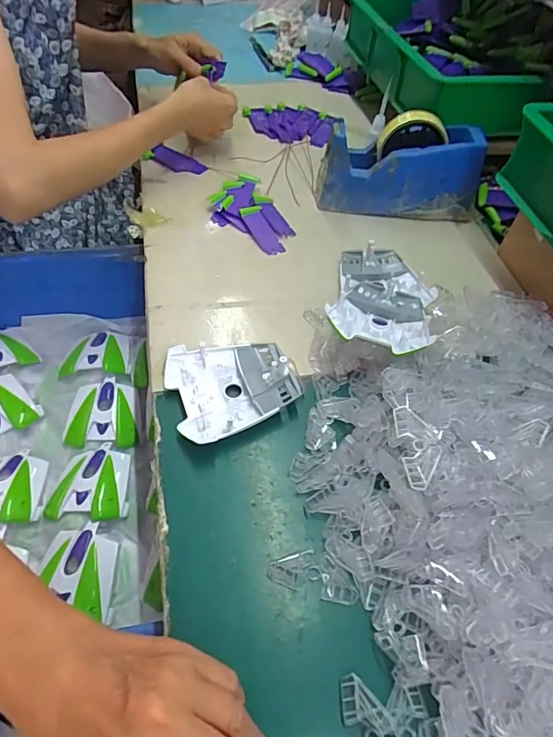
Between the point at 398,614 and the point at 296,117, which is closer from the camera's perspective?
the point at 398,614

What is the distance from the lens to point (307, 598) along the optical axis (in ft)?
1.080

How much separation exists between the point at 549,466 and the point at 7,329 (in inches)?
27.85

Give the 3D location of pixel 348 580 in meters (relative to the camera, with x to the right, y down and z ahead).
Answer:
(0.052, 0.155, 0.335)

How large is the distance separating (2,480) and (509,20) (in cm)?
98.5

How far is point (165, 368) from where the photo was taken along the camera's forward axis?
0.428 metres

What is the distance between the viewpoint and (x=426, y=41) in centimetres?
74.0

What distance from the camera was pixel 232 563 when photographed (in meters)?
0.341

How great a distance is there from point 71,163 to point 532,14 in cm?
74.9

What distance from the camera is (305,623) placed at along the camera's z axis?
12.61 inches

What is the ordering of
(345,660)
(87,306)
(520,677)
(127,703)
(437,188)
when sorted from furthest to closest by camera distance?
(87,306), (437,188), (345,660), (520,677), (127,703)

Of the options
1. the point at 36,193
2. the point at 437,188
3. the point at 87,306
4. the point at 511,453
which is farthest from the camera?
the point at 87,306

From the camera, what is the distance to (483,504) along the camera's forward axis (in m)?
0.324

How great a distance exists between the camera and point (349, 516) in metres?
0.351

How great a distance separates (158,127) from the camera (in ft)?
1.807

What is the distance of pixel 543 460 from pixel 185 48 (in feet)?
2.296

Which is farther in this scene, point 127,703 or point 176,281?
point 176,281

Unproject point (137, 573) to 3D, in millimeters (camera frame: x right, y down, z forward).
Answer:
(-150, 222, 496)

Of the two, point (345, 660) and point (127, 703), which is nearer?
point (127, 703)

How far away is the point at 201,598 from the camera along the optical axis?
12.85 inches

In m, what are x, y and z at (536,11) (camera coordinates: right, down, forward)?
(0.409, -0.562, 0.721)

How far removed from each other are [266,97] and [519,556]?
0.803 meters

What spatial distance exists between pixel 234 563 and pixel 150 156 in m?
0.565
